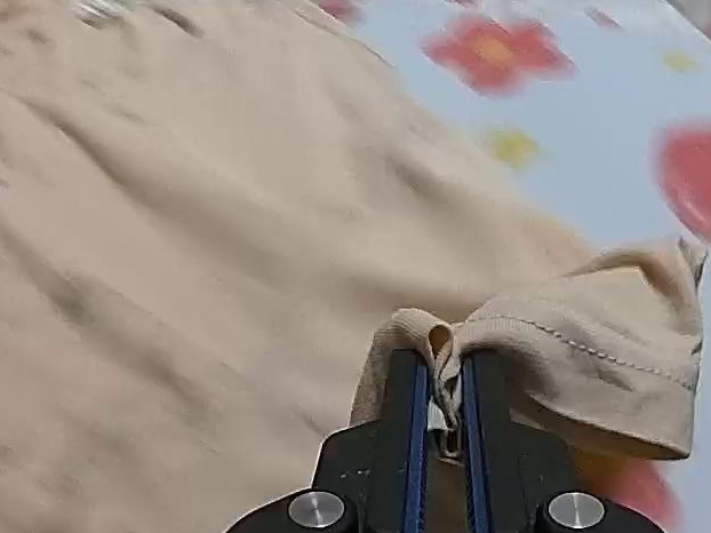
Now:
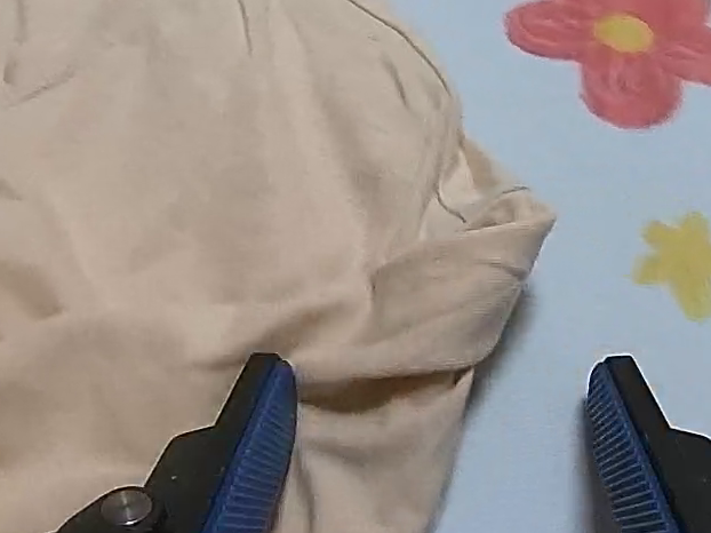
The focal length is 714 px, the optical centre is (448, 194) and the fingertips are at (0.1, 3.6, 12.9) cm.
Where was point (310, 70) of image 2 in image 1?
[315, 66]
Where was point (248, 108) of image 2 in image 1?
[283, 83]
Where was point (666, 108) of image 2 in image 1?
[514, 89]
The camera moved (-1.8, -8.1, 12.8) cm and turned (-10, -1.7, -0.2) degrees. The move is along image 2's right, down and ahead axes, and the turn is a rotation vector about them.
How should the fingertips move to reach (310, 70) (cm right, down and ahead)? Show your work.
In image 1: (315, 66)
Lens distortion: small
Without the rotation = (315, 66) rotated by (10, 1.7, 0.2) degrees = (332, -68)
Disparity in y = -68 - 70 = -138 px
Pixels from centre = -68 - 194 = -262 px
Depth = (focal length * move down - pixels from centre * move ahead) / disparity = (714 * (-8.1) - (-262) * 12.8) / (-138) = (-5783.4 - (-3353.6)) / (-138) = -2429.8 / (-138) = 17.6 cm
Right of the camera = (x - centre x) * depth / focal length = (310 - 448) * 17.6 / 714 = -3.4 cm
Down from the camera = (y - centre y) * depth / focal length = (70 - 194) * 17.6 / 714 = -3.1 cm
From the fingertips = (right, down, depth) - fingertips = (-3.4, -3.1, 17.6) - (0.1, 3.6, 12.9) = (-3.5, -6.7, 4.7) cm
Between the fingers? no
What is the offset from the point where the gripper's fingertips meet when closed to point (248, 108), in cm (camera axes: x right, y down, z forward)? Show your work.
In image 1: (283, 83)
Lens distortion: small
Without the rotation = (283, 83) rotated by (10, 1.7, 0.2) degrees = (299, -49)
Disparity in y = -49 - 108 = -157 px
Pixels from centre = -49 - 194 = -243 px
Depth = (focal length * move down - pixels from centre * move ahead) / disparity = (714 * (-8.1) - (-243) * 12.8) / (-157) = (-5783.4 - (-3110.4)) / (-157) = -2673 / (-157) = 17.0 cm
Right of the camera = (x - centre x) * depth / focal length = (248 - 448) * 17.0 / 714 = -4.8 cm
Down from the camera = (y - centre y) * depth / focal length = (108 - 194) * 17.0 / 714 = -2.0 cm
From the fingertips = (right, down, depth) - fingertips = (-4.8, -2.0, 17.0) - (0.1, 3.6, 12.9) = (-4.9, -5.6, 4.1) cm
Between the fingers? no
